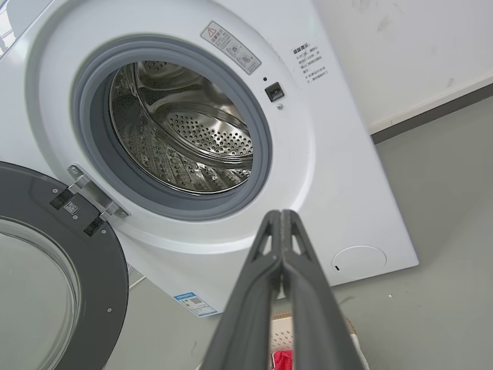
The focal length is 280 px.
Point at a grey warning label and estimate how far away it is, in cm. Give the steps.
Pixel: (231, 47)
Edge pixels: (206, 27), (256, 68)
Size in the image = sqrt((256 - 206)**2 + (68 - 27)**2) = 65 px
Physical size ~ 8.2 cm
Depth = focal length * physical size / size in the image = 280 * 8.2 / 65 = 35.3 cm
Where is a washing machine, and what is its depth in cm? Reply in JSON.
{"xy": [352, 188], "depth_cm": 48.3}
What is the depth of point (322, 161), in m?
0.454
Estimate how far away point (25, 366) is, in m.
0.444
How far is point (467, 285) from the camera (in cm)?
54.8
